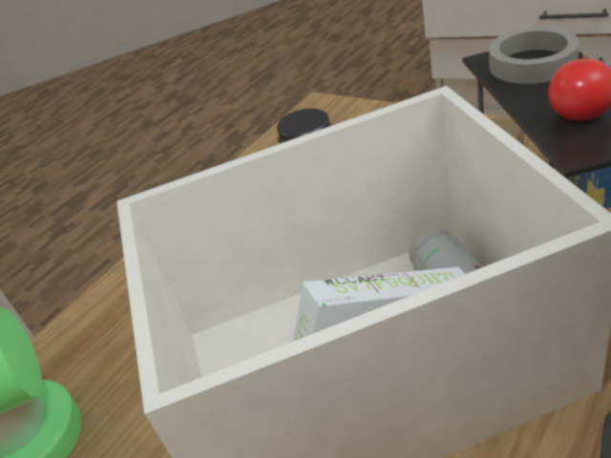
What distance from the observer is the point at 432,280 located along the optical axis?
1.936 feet

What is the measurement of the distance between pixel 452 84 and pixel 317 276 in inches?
52.19

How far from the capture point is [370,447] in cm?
56.7

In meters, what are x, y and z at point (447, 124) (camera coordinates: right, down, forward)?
(0.168, -0.124, 0.740)

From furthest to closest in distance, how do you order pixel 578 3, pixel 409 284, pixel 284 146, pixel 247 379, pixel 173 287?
pixel 578 3 → pixel 173 287 → pixel 284 146 → pixel 409 284 → pixel 247 379

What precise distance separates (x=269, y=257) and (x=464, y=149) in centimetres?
26.7

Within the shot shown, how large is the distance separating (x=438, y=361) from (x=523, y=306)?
84mm

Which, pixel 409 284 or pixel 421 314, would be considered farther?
pixel 409 284

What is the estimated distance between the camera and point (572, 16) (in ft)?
5.004

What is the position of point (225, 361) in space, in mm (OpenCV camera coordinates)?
(-98, 162, 766)

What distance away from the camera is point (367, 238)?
812 millimetres

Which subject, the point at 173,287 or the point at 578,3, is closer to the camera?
the point at 173,287

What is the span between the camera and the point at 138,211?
2.260 ft

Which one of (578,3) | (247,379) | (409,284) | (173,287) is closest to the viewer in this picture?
(247,379)

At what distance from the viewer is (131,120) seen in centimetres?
277.1

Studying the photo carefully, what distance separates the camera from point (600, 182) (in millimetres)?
812

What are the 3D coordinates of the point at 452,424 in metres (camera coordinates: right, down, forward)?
(0.138, 0.183, 0.587)

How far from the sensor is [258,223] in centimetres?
74.7

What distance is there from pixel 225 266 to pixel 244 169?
0.444ft

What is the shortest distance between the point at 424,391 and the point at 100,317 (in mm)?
517

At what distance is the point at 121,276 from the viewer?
943 millimetres

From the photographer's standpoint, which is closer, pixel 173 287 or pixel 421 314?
pixel 421 314

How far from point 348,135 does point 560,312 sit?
304 mm
